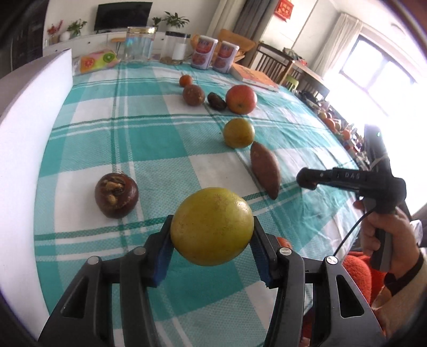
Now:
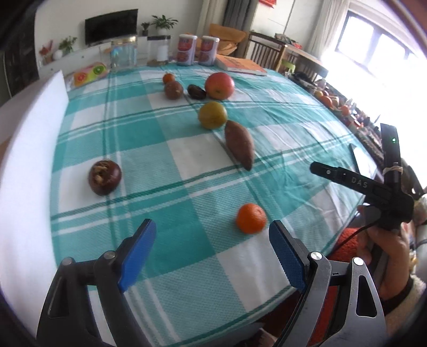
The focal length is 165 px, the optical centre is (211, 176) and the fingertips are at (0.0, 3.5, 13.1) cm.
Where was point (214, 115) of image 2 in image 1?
[243, 135]
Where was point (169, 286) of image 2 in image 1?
[198, 322]
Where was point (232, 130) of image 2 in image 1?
[260, 155]
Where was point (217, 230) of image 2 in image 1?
[247, 264]
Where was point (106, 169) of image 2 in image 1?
[121, 187]
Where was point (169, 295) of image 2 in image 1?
[198, 331]
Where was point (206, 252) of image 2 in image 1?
[236, 286]
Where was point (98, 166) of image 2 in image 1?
[111, 182]
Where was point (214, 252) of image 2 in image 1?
[243, 286]
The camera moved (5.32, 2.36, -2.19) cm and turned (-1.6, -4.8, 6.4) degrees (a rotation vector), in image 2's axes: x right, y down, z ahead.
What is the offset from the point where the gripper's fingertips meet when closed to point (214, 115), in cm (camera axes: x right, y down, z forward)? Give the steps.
Match in image 1: (243, 135)
Lens distortion: small
With the camera's turn undone = (243, 135) rotated by (1.6, 4.8, -6.4) degrees = (253, 125)
Parallax in x = 253 - 214 = 39 px
Pixels from centre = 253 - 211 = 42 px
Depth = (focal length × move right - pixels from centre × move ahead) / parallax = (165 × 5.32 - 42 × (-2.19)) / 39 = (877.8 - (-91.98)) / 39 = 969.78 / 39 = 24.9 cm
Right of the camera ≈ 0.6 cm
Down from the camera ≈ -9.7 cm
Offset = (right, down, depth) - fingertips = (0.6, -9.7, 24.9) - (0.0, 3.5, 13.1) = (0.6, -13.2, 11.8) cm
Between the fingers? no
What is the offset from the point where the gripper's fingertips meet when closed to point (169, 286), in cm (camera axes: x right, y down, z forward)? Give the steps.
Match in image 1: (198, 322)
Lens distortion: too large to triangulate
Depth ≈ 13.1 cm
Right of the camera ≈ -4.1 cm
Down from the camera ≈ 10.6 cm
Offset = (right, down, depth) - fingertips = (-4.1, 10.6, 13.1) - (0.0, 3.5, 13.1) = (-4.1, 7.1, 0.0) cm
Between the fingers? no
